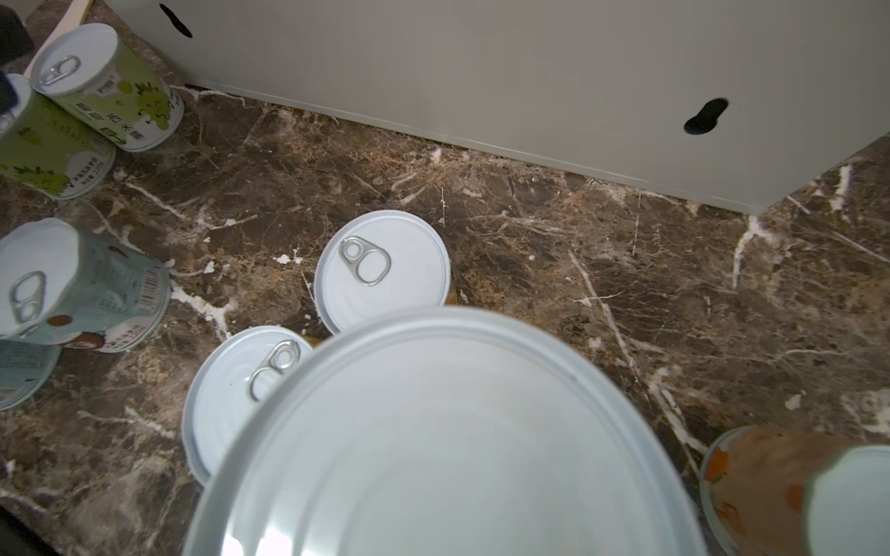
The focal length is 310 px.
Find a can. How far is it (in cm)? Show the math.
Pixel: (91, 74)
Endpoints: (85, 122), (134, 52)
Size in the image = sqrt((134 - 85)^2 + (122 - 52)^2) = 85 px
Real size ≈ 7.0 cm
Depth = focal length * real size / size in the image = 310 * 7.0 / 85 = 25.5 cm
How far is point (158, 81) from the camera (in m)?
0.288
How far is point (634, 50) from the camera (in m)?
0.154
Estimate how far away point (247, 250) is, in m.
0.254
